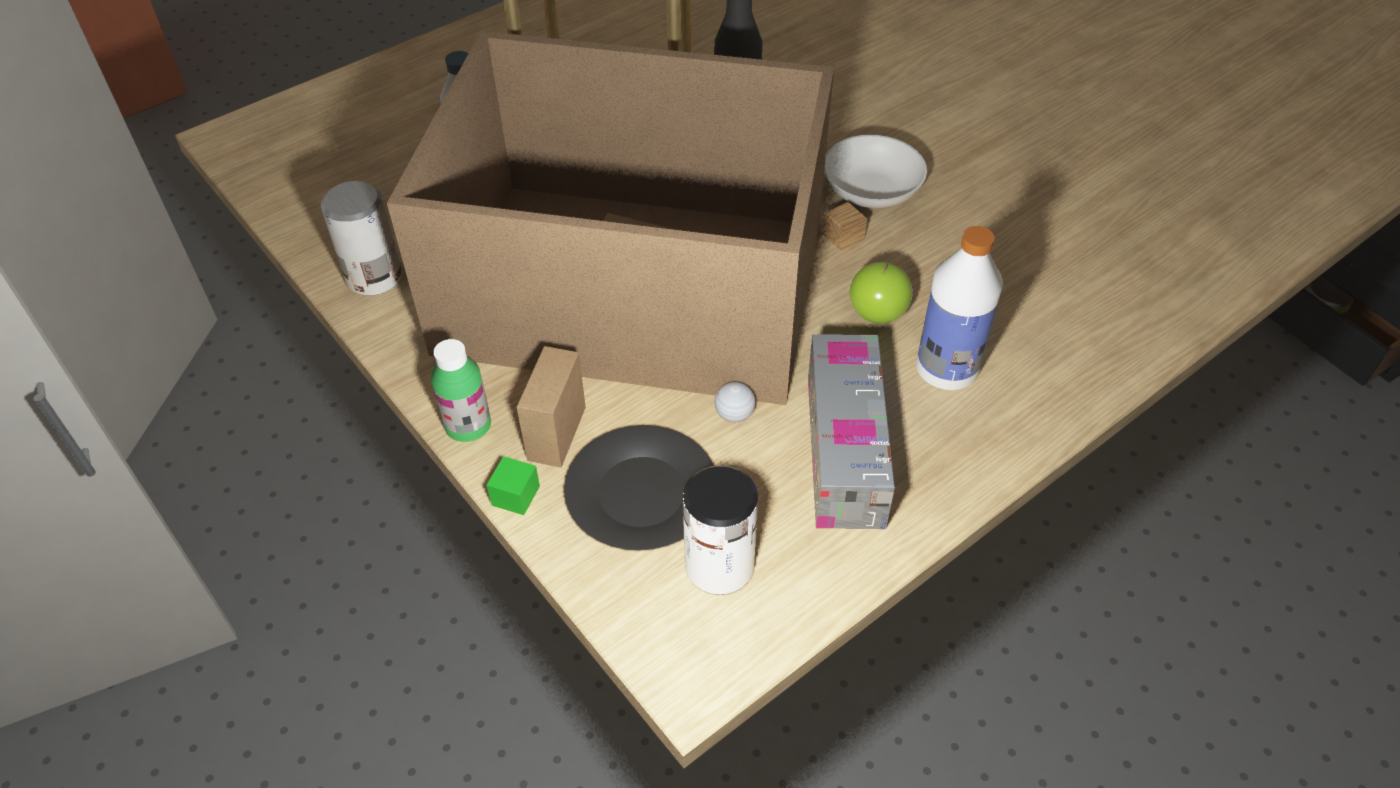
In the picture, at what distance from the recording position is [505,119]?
137.8 centimetres

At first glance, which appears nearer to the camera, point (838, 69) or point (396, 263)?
point (396, 263)

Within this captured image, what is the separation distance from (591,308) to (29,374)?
658 millimetres

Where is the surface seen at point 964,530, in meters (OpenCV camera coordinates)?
(0.259, 0.134, 1.130)

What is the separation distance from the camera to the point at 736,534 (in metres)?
1.01

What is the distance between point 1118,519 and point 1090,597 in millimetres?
169

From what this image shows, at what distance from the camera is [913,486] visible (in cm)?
116.4

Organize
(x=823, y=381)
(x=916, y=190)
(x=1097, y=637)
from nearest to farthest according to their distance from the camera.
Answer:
(x=823, y=381)
(x=916, y=190)
(x=1097, y=637)

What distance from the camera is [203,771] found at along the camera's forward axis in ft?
5.46

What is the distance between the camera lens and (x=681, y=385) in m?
1.24

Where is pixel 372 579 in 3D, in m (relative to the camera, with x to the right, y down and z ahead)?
(-0.530, 0.300, 1.868)

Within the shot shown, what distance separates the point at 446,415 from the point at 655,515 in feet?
0.78

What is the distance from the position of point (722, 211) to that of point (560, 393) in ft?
1.33

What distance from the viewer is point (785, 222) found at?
4.648 feet

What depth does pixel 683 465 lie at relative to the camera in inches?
46.15

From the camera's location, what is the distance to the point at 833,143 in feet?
4.99

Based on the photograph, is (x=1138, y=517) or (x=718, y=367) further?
(x=1138, y=517)
